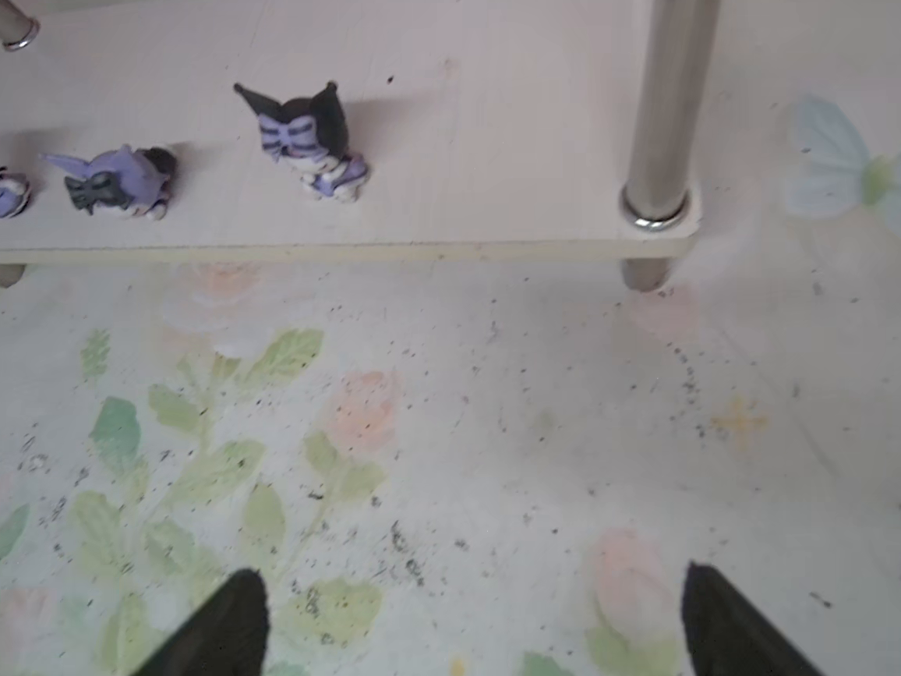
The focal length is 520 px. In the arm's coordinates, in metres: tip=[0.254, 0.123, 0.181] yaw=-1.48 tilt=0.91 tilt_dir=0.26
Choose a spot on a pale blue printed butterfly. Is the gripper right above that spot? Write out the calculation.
Pale blue printed butterfly: at (848, 178)
Spot straight below the gripper: (544, 570)
Error right in the picture ≈ 0.181 m
Error up in the picture ≈ 0.185 m
Picture right, in the arm's axes = (cos(yaw), sin(yaw)) = (cos(-1.48), sin(-1.48)) = (0.091, -0.996)
Picture up, in the arm's axes = (-sin(yaw), cos(yaw)) = (0.996, 0.091)
Move = error right * picture right + error up * picture up = 0.181 * (0.091, -0.996) + 0.185 * (0.996, 0.091) = (0.201, -0.163) m
Target = tip + move = (0.254, 0.123) + (0.201, -0.163) = (0.455, -0.040) m
Length of the move = sqrt(0.201^2 + (-0.163)^2) = 0.259 m
Lined up (within 0.02 m)? 0.259 >= 0.02, so no
